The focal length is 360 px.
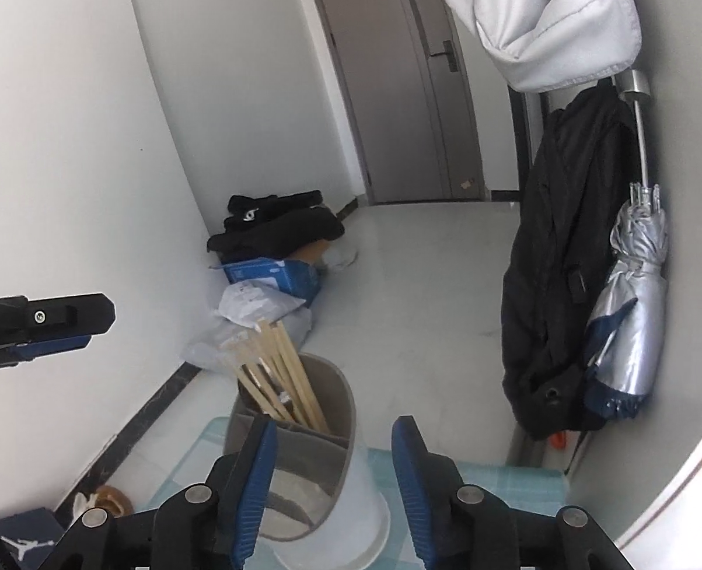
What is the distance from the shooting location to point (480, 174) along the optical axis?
2.234 m

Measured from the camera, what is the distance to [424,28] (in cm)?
181.7

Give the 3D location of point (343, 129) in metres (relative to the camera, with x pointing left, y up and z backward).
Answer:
(0.041, 1.105, -2.375)

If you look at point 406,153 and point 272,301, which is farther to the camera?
point 406,153

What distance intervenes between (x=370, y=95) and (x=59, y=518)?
8.968ft

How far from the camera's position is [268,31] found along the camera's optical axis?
1631 millimetres

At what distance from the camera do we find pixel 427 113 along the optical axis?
84.72 inches

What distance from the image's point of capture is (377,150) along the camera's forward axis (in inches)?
95.97

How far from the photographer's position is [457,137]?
216.0 centimetres

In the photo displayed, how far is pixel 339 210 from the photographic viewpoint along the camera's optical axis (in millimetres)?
2414

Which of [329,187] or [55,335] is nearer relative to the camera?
[55,335]

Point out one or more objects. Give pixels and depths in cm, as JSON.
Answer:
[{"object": "standing chopsticks", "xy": [280, 373], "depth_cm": 25.6}, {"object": "holder", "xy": [309, 452], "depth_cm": 22.6}]

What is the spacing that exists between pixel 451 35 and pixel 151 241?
80.05 inches

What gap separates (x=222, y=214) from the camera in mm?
1460

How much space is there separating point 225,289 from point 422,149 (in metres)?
1.632

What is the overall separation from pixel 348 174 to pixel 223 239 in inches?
56.86

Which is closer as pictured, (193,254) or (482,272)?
(193,254)

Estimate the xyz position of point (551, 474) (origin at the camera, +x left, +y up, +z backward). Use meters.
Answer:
(-0.204, -0.180, -0.281)
